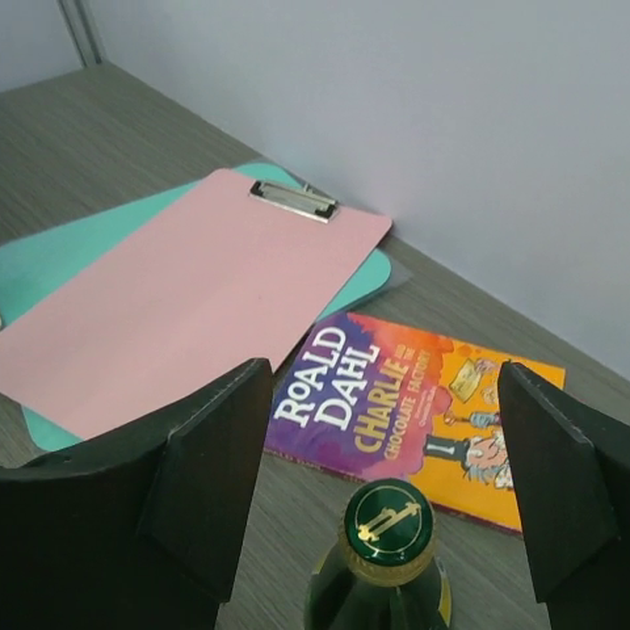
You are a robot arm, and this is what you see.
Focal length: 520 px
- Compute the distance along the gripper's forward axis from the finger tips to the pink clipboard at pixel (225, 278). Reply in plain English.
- 22.8 cm from the fingertips.
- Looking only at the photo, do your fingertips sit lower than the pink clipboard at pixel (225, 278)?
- Yep.
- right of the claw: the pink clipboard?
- Nope.
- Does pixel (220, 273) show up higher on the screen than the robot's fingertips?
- Yep.
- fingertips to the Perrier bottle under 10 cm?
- Yep.
